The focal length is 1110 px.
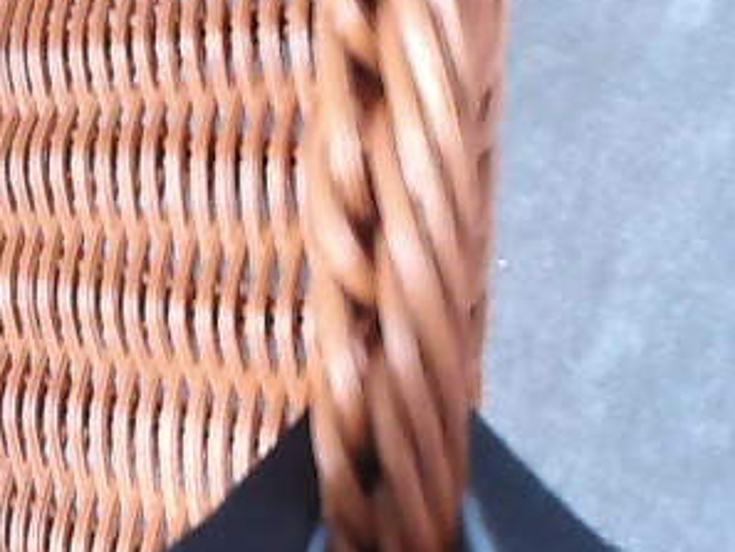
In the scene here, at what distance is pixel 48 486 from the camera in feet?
0.72

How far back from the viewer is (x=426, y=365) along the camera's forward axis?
0.10 m

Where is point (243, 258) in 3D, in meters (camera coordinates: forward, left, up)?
(0.191, 0.021, 0.003)

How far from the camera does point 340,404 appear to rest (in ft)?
0.33

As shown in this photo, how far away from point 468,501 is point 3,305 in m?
0.15

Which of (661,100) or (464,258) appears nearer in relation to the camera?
(464,258)

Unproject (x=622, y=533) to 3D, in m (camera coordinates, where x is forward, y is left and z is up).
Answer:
(0.277, -0.062, -0.063)

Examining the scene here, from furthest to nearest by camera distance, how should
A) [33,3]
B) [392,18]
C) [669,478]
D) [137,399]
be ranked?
1. [669,478]
2. [33,3]
3. [137,399]
4. [392,18]

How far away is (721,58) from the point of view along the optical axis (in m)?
0.28

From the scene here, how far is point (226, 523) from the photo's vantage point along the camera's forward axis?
0.10m

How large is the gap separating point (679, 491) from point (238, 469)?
5.08 inches

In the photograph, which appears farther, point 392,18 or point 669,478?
point 669,478

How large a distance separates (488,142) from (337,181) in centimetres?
1.5

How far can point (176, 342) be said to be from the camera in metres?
0.20

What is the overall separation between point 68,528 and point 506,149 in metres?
0.15

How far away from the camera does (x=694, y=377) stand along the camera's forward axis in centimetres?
27.4

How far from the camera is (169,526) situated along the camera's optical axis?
0.656 feet

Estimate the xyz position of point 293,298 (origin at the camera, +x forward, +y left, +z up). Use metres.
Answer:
(0.184, 0.012, -0.004)

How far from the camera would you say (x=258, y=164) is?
0.19 meters

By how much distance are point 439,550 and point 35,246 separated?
0.476 feet

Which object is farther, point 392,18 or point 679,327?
point 679,327

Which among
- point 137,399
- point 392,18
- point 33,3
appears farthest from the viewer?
point 33,3

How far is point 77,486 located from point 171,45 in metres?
0.08
